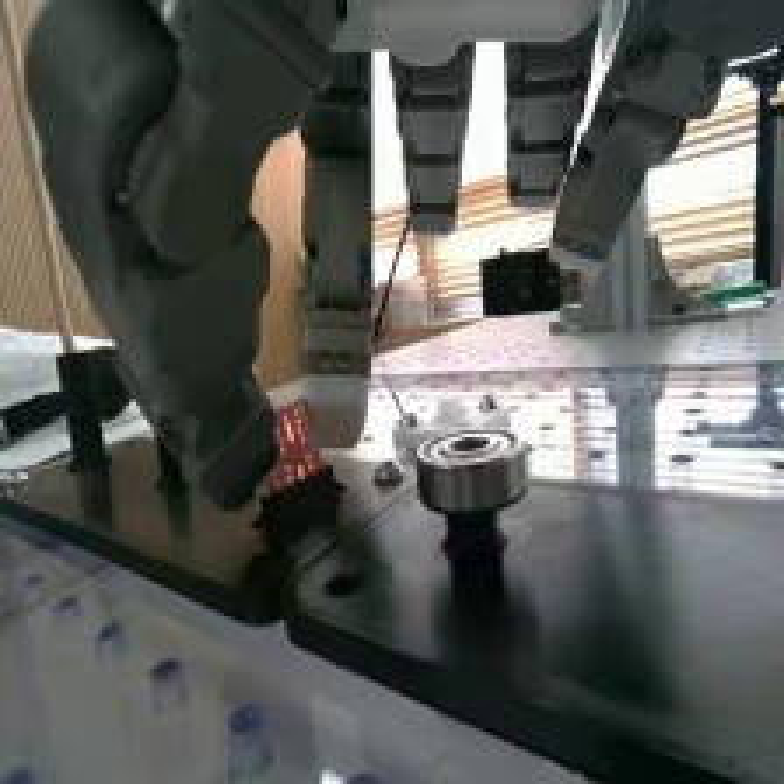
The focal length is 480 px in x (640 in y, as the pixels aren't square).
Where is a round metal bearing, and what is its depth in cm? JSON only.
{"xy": [470, 470], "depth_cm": 9.5}
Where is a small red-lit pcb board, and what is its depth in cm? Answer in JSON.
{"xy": [299, 446], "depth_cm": 14.4}
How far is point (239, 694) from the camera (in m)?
0.085
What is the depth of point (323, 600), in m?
0.095
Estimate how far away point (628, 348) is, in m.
0.349
